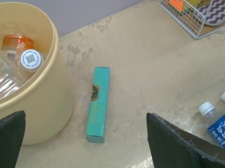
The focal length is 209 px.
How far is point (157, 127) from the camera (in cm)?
12.1
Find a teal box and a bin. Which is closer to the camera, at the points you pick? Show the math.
Teal box: pixel (98, 104), depth ~ 49.2 cm
Bin: pixel (45, 91), depth ~ 34.8 cm
Comparison: 34.8 < 49.2
Closer: bin
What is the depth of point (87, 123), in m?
0.470
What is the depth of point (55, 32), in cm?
36.3
